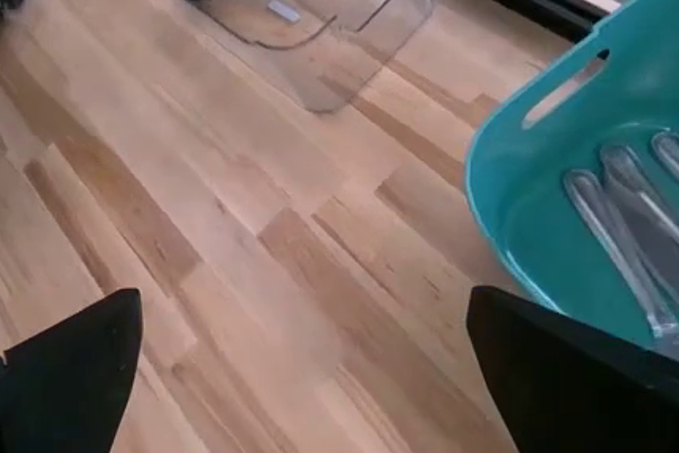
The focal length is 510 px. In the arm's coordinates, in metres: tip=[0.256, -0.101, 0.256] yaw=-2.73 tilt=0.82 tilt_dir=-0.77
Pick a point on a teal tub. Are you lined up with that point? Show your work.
Teal tub: pixel (675, 82)
Spot straight below the gripper: (434, 385)
Gap right in the image ≈ 0.166 m
Gap up in the image ≈ 0.170 m
Image right, in the arm's axes = (cos(yaw), sin(yaw)) = (cos(-2.73), sin(-2.73)) = (-0.916, -0.400)
Image up, in the arm's axes = (-sin(yaw), cos(yaw)) = (0.400, -0.916)
Move = gap right × image right + gap up × image up = 0.166 × (-0.916, -0.400) + 0.170 × (0.400, -0.916) = (-0.084, -0.222) m
Goal = tip + move = (0.256, -0.101) + (-0.084, -0.222) = (0.172, -0.323) m
Length of the move = √((-0.084)² + (-0.222)²) = 0.237 m
Lined up (within 0.02 m)? 0.237 ≥ 0.02, so no
